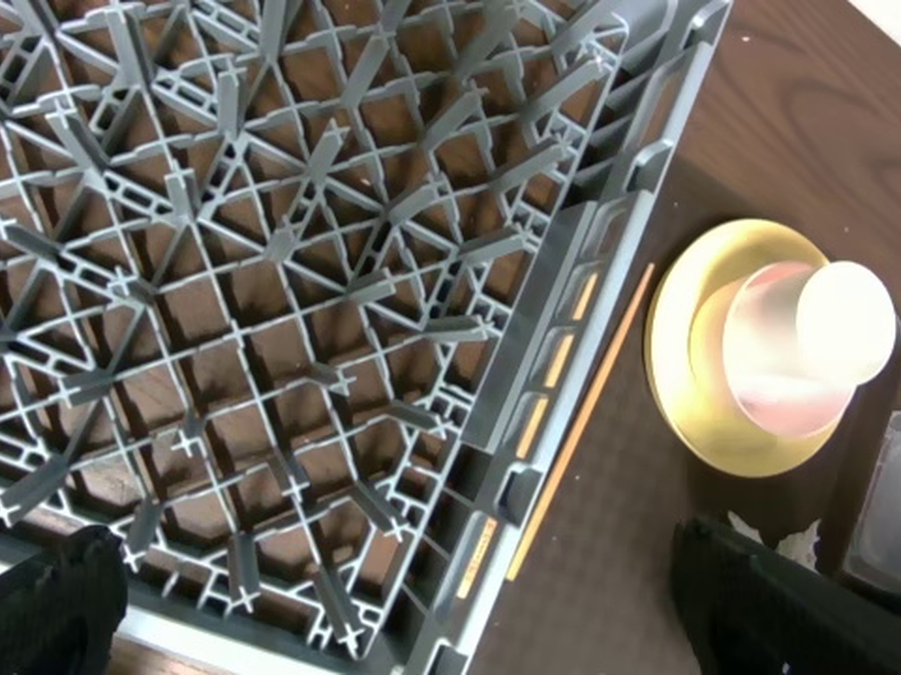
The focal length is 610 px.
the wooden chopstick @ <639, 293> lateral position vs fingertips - 17.5 cm to the right
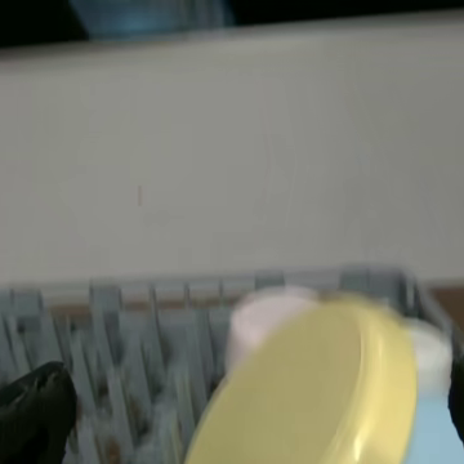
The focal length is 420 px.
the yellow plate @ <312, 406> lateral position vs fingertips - 2.9 cm to the right
